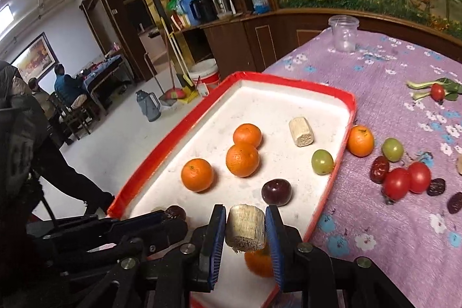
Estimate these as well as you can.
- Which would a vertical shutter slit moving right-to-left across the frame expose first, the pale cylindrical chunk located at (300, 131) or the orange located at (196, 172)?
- The pale cylindrical chunk.
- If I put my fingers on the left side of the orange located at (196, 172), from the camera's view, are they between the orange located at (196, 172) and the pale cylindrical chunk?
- No.
